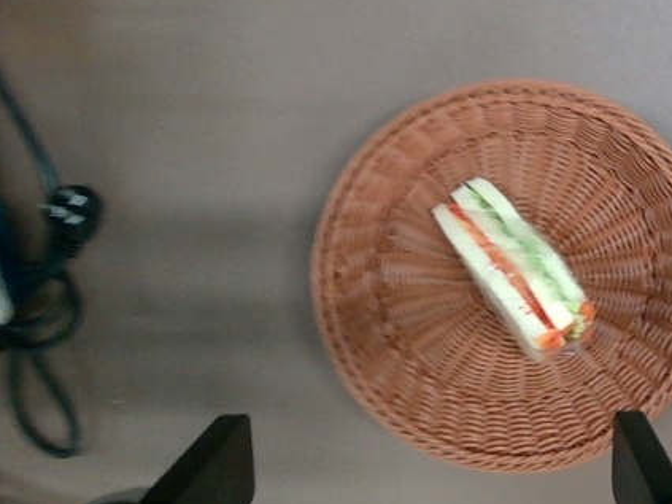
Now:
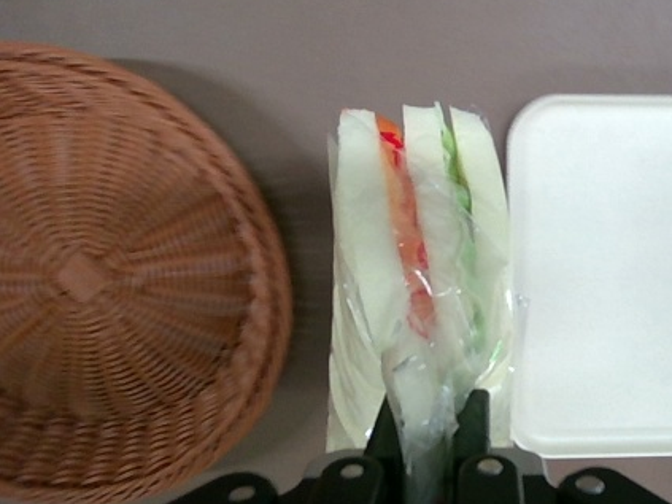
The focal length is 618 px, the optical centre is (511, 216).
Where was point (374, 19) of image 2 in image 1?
out of view
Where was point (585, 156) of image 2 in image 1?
out of view
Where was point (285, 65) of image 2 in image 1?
out of view
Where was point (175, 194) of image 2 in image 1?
[605, 208]
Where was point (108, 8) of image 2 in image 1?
[567, 52]
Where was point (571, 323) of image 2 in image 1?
out of view
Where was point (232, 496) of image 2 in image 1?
on the gripper
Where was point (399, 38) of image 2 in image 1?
out of view
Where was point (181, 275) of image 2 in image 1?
[598, 278]
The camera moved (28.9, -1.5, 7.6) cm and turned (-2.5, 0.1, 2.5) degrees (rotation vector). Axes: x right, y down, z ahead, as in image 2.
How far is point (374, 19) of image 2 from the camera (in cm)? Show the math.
In image 1: out of view, so can't triangulate
Depth ~ 39.4 cm
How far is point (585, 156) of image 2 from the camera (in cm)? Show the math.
In image 1: out of view, so can't triangulate
Depth ~ 41.7 cm
